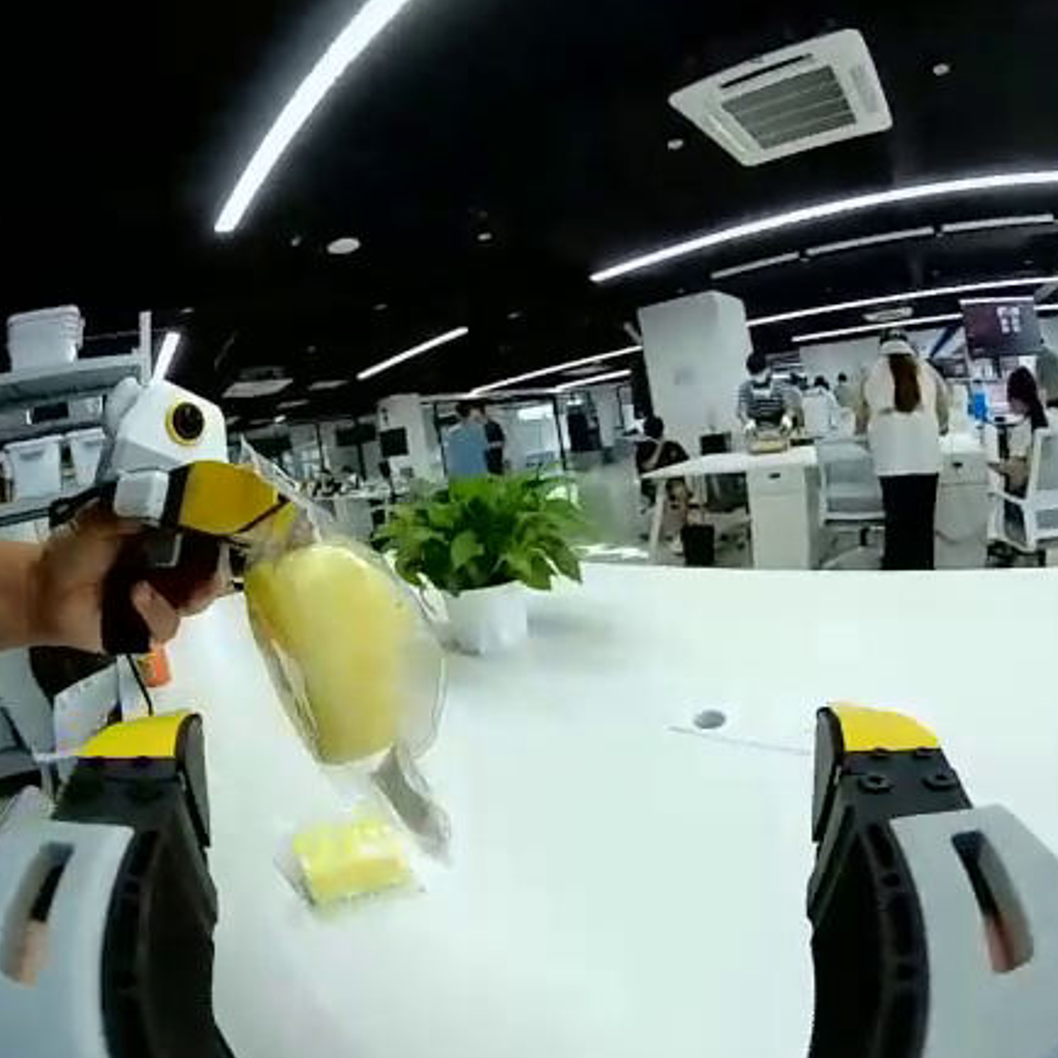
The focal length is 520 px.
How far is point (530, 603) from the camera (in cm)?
113.8
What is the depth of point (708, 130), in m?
1.82
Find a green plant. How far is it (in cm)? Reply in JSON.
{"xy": [483, 532], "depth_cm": 83.5}
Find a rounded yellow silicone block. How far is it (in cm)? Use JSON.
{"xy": [330, 605], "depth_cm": 14.7}
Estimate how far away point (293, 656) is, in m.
0.14
